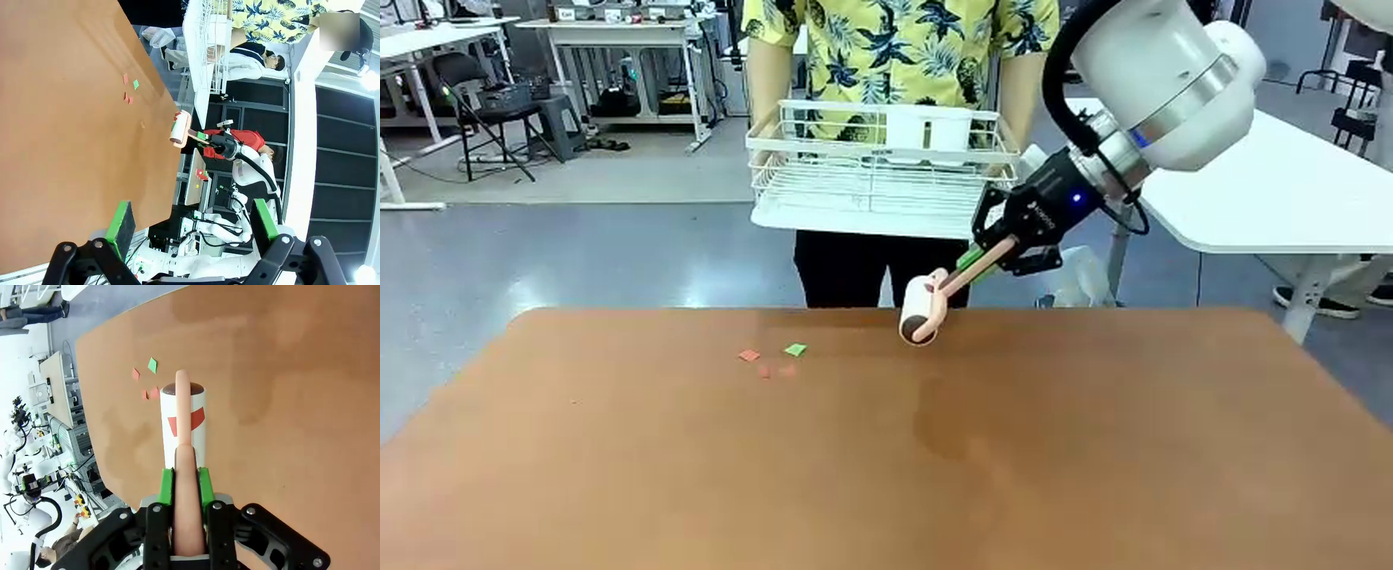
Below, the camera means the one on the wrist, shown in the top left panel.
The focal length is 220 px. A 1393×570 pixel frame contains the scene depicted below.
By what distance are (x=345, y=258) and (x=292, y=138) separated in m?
2.585

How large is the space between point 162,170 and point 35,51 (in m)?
0.786

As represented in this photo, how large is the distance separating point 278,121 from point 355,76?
1.946m

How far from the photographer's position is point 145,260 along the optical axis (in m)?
0.974

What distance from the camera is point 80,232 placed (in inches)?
16.31

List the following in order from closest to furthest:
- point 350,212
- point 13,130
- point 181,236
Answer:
point 13,130 < point 181,236 < point 350,212

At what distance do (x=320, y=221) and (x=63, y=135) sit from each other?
402.2cm

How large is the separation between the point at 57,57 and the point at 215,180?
3537mm

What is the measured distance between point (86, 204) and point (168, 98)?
2.088 feet

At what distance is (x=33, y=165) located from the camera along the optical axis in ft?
0.928

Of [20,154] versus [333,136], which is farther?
[333,136]

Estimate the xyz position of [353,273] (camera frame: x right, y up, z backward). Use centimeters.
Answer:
(315.9, -246.2, -274.0)

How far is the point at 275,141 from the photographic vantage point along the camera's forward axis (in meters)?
3.745

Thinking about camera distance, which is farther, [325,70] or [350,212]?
[325,70]

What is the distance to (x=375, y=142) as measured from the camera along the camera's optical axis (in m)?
3.176

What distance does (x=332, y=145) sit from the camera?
3381 millimetres

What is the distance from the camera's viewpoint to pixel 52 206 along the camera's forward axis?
33.0 cm

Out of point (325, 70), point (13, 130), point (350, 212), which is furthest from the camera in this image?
point (325, 70)

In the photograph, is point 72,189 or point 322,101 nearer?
point 72,189

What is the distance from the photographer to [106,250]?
3.63 inches

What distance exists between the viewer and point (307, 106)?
356.6 cm

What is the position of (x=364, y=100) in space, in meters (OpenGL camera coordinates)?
(3.693, 0.963, -3.393)

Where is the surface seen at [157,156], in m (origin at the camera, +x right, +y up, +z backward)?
(-0.135, -0.045, -0.896)
